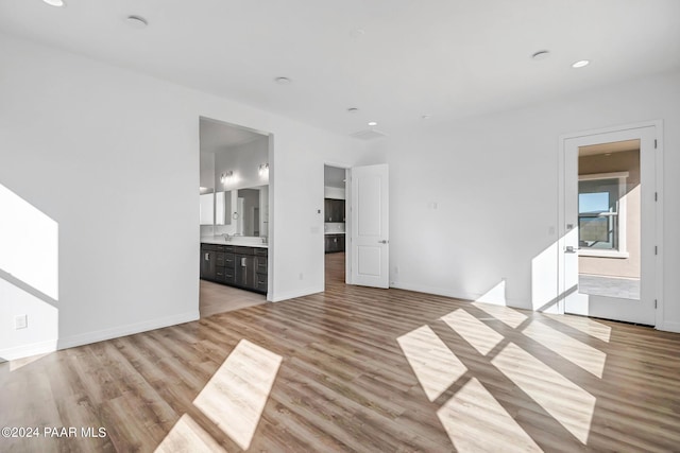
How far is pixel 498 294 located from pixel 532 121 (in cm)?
260

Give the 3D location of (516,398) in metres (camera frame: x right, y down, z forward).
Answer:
(1.25, 1.21, 2.28)

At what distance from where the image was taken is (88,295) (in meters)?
3.31

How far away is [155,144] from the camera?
12.4 ft

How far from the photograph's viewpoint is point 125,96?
3.57m

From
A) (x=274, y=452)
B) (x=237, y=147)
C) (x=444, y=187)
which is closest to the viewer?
(x=274, y=452)

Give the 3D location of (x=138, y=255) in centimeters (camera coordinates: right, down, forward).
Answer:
(-228, 33, 366)

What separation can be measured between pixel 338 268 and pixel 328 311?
14.5ft

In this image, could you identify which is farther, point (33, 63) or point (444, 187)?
point (444, 187)

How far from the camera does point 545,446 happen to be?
1789 mm

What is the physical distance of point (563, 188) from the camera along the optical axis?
4.41m

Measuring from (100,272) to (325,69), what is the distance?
128 inches

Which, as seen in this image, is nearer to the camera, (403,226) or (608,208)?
(608,208)

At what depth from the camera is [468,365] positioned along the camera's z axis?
280 centimetres

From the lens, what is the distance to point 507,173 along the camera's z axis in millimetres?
4906

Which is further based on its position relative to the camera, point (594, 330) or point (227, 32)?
point (594, 330)

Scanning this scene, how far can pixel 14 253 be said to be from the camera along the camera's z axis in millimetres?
2914

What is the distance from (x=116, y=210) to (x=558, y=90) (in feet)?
18.1

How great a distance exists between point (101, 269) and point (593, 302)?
5881mm

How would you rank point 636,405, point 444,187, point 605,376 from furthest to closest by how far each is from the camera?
point 444,187, point 605,376, point 636,405

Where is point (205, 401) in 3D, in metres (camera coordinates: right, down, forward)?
(-0.93, 1.21, 2.23)

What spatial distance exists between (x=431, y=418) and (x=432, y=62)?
10.8 feet

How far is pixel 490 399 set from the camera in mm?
2262
